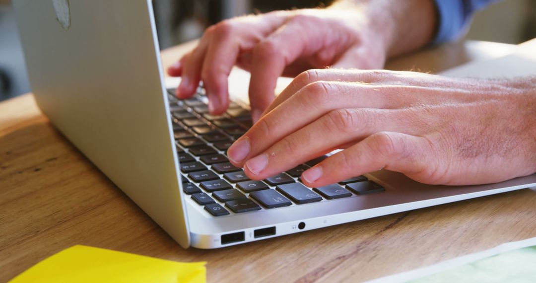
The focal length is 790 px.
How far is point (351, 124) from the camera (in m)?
0.463
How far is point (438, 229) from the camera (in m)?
0.439
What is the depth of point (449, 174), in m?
0.465
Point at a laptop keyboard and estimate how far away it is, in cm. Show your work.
Pixel: (230, 178)
Opposite edges: (174, 135), (380, 191)
Apparent span = sqrt((380 - 174)^2 + (191 - 135)^2) = 213 px
Physical span ≈ 12.9 cm
Depth = focal length * physical span / apparent span = 790 * 12.9 / 213 = 47.8 cm
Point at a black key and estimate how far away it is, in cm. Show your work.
Pixel: (299, 193)
Opposite edges: (277, 186), (321, 200)
Apparent span = sqrt((321 - 277)^2 + (200 - 186)^2) = 46 px
Physical span ≈ 2.6 cm
Depth = focal length * physical span / apparent span = 790 * 2.6 / 46 = 44.7 cm
